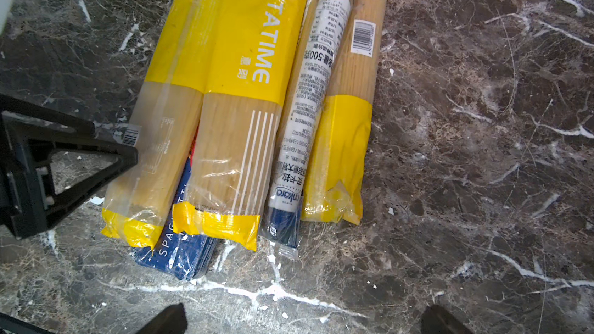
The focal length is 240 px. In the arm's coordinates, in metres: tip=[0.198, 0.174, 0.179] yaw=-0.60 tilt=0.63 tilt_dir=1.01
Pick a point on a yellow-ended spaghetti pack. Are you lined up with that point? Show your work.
Yellow-ended spaghetti pack: pixel (225, 47)
Where the gripper would land if lowered straight down: (303, 257)
Offset right in the picture ≈ -0.074 m
Offset up in the picture ≈ 0.192 m
Picture right, in the arm's axes = (cos(yaw), sin(yaw)) = (cos(-0.60), sin(-0.60)) = (0.825, -0.565)
Picture up, in the arm's axes = (-sin(yaw), cos(yaw)) = (0.565, 0.825)
Move = offset right × picture right + offset up × picture up = -0.074 × (0.825, -0.565) + 0.192 × (0.565, 0.825) = (0.047, 0.200) m
New position = tip + move = (0.198, 0.174) + (0.047, 0.200) = (0.245, 0.374) m
Length of the move = √(0.047² + 0.200²) = 0.205 m
Lined up (within 0.02 m)? 0.205 ≥ 0.02, so no
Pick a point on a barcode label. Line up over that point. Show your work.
Barcode label: pixel (365, 28)
Where the gripper would land if lowered straight down: (303, 257)
Offset right in the picture ≈ 0.069 m
Offset up in the picture ≈ 0.231 m
Picture right, in the arm's axes = (cos(yaw), sin(yaw)) = (cos(-0.60), sin(-0.60)) = (0.825, -0.565)
Picture up, in the arm's axes = (-sin(yaw), cos(yaw)) = (0.565, 0.825)
Move = offset right × picture right + offset up × picture up = 0.069 × (0.825, -0.565) + 0.231 × (0.565, 0.825) = (0.187, 0.152) m
New position = tip + move = (0.198, 0.174) + (0.187, 0.152) = (0.385, 0.326) m
Length of the move = √(0.187² + 0.152²) = 0.241 m
Lined up already (within 0.02 m)? 0.241 ≥ 0.02, so no
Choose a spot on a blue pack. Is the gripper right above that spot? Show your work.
Blue pack: pixel (181, 255)
Where the gripper would land if lowered straight down: (303, 257)
Offset right in the picture ≈ -0.117 m
Offset up in the picture ≈ 0.006 m
Picture right, in the arm's axes = (cos(yaw), sin(yaw)) = (cos(-0.60), sin(-0.60)) = (0.825, -0.565)
Picture up, in the arm's axes = (-sin(yaw), cos(yaw)) = (0.565, 0.825)
Move = offset right × picture right + offset up × picture up = -0.117 × (0.825, -0.565) + 0.006 × (0.565, 0.825) = (-0.093, 0.071) m
New position = tip + move = (0.198, 0.174) + (-0.093, 0.071) = (0.105, 0.245) m
Length of the move = √((-0.093)² + 0.071²) = 0.117 m
Lined up (within 0.02 m)? 0.117 ≥ 0.02, so no
